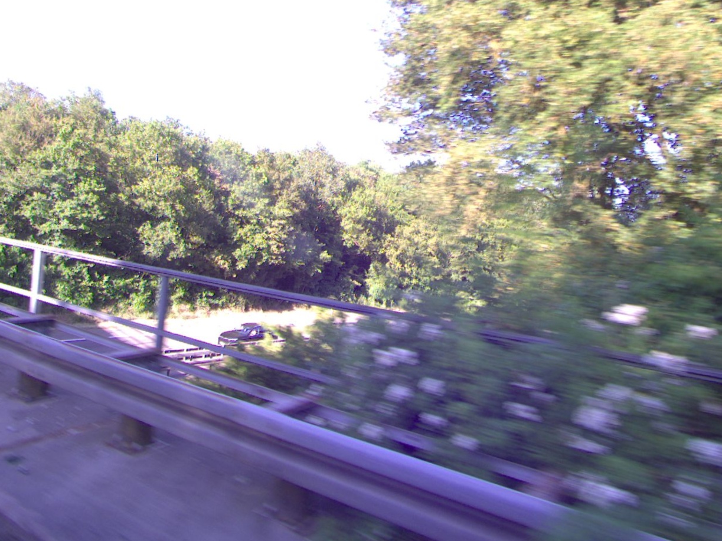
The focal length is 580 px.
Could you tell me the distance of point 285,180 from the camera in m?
59.3

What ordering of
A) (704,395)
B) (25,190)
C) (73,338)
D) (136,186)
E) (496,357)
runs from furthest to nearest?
(136,186) → (25,190) → (73,338) → (496,357) → (704,395)

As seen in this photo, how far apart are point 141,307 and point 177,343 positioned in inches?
340

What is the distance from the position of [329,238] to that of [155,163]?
1070 inches

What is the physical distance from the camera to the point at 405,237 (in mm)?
77912

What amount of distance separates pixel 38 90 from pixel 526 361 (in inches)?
2475

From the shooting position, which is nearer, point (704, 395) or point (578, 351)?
point (578, 351)

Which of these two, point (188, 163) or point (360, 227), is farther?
point (360, 227)

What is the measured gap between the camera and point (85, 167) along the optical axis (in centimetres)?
4399

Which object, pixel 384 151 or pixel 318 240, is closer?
pixel 384 151

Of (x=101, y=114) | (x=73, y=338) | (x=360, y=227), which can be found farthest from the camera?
(x=360, y=227)

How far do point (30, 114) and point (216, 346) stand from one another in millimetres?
24195

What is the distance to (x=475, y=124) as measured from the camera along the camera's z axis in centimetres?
281

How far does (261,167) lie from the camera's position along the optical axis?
5678 cm

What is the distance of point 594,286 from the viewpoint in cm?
667

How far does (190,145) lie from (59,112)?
1338 cm

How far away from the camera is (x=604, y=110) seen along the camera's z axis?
3345 mm

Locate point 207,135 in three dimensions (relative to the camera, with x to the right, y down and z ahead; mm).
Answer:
(-17606, -14897, 66582)

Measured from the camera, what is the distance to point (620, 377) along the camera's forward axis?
11.0ft

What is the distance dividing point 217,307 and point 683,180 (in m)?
50.0

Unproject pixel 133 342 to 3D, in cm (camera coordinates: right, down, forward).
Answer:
(-1485, 451, 3842)

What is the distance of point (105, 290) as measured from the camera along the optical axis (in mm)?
45547

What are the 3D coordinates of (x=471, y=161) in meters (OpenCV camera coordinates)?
(1.69, -1.60, 8.85)
